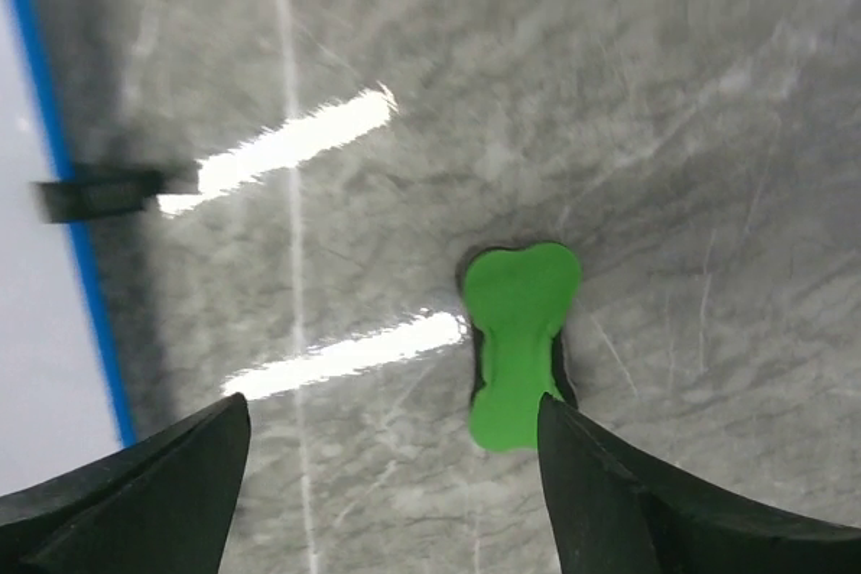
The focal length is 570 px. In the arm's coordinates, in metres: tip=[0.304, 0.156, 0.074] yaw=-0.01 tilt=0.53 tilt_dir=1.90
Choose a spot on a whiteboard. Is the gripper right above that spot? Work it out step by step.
Whiteboard: at (31, 401)
Spot straight below the gripper: (432, 326)
Offset right in the image ≈ -0.138 m
Offset up in the image ≈ -0.021 m
Image right, in the arm's axes = (cos(yaw), sin(yaw)) = (cos(-0.01), sin(-0.01)) = (1.000, -0.010)
Image up, in the arm's axes = (-sin(yaw), cos(yaw)) = (0.010, 1.000)
Move = offset right × image right + offset up × image up = -0.138 × (1.000, -0.010) + (-0.021) × (0.010, 1.000) = (-0.138, -0.020) m
New position = tip + move = (0.304, 0.156) + (-0.138, -0.020) = (0.166, 0.136) m
Length of the move = √((-0.138)² + (-0.020)²) = 0.139 m
Lined up (within 0.02 m)? 0.139 ≥ 0.02, so no
